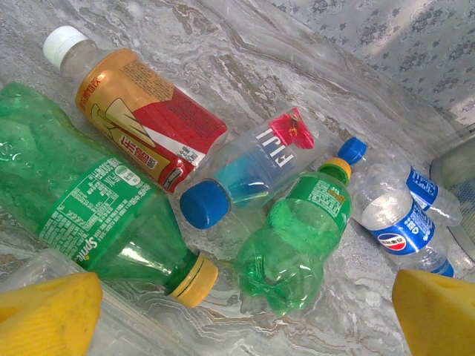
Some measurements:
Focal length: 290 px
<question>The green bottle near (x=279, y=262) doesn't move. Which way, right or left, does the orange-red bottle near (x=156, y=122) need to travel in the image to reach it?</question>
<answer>right</answer>
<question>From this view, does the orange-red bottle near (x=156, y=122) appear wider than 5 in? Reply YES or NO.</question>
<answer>NO</answer>
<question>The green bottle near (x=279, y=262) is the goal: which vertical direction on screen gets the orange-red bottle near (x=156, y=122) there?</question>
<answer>down</answer>
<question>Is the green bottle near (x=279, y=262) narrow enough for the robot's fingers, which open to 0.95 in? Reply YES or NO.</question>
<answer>NO</answer>
